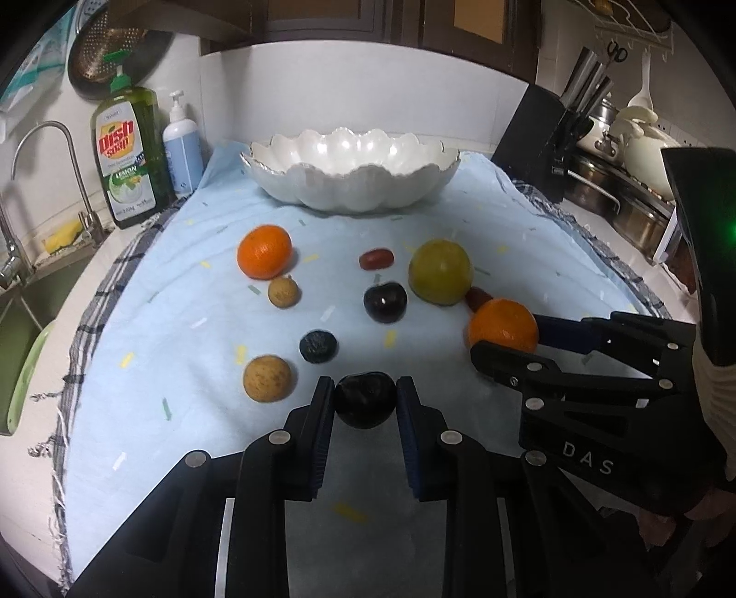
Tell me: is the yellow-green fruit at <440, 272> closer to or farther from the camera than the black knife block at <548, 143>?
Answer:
closer
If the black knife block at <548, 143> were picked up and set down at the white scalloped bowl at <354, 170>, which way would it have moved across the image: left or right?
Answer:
left
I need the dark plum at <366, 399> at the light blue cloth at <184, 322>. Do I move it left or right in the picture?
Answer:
left
